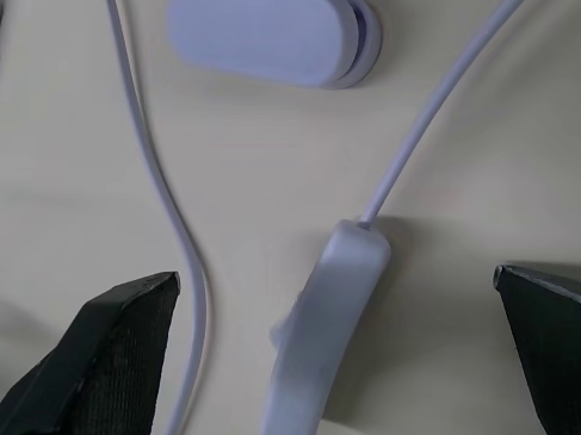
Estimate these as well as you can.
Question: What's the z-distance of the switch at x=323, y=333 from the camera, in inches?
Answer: Looks like 4.2 inches.

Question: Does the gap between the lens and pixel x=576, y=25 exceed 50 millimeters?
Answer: yes

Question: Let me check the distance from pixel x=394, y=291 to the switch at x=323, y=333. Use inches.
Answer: About 0.9 inches.

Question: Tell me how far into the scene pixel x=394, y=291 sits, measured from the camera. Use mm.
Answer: Depth: 120 millimeters.

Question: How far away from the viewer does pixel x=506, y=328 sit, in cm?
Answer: I'd estimate 10.3 centimeters.

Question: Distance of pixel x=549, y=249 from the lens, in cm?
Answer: Depth: 10.2 centimeters.

